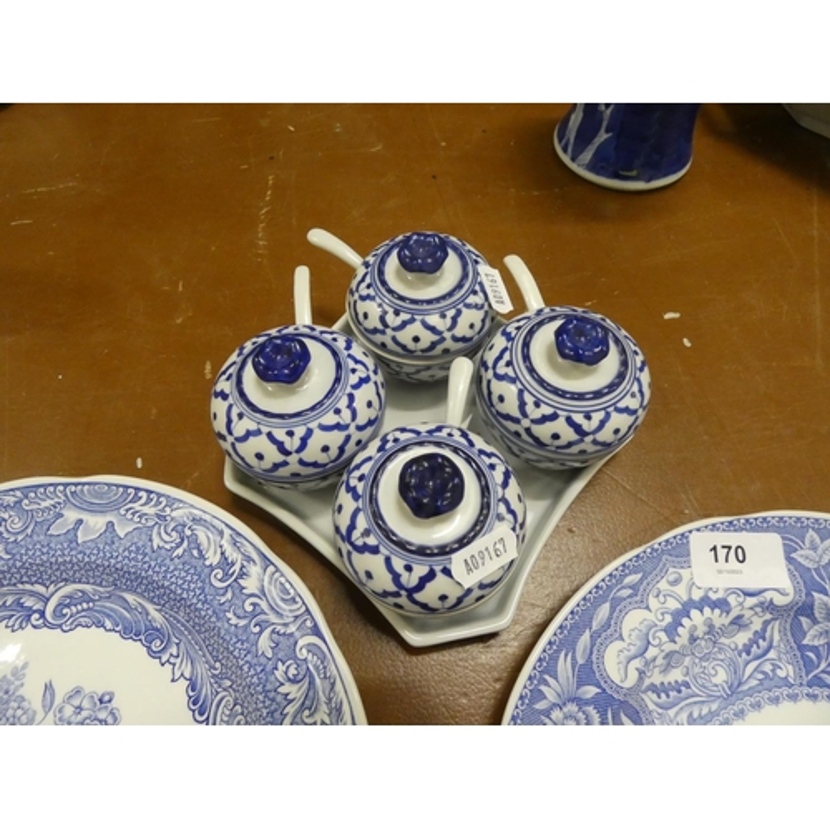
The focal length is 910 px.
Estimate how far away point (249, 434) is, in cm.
40.9
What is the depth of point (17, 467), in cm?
51.5
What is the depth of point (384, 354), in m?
0.452
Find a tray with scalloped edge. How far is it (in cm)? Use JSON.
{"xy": [404, 414], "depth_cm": 48.2}
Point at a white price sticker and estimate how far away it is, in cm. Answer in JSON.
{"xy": [737, 560], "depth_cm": 44.3}
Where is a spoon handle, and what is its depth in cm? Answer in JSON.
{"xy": [458, 390], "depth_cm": 42.9}
